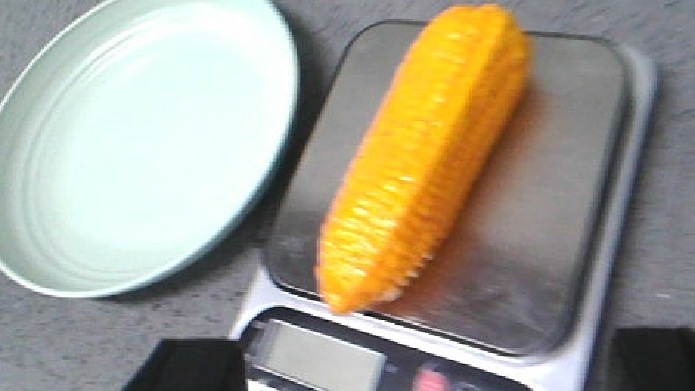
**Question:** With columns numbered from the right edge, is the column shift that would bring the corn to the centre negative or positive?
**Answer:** Positive.

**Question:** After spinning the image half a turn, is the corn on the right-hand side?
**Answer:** No.

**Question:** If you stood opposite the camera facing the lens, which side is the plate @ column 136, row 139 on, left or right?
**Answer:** Right.

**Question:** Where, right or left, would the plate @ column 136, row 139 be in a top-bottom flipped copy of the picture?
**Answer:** Left.

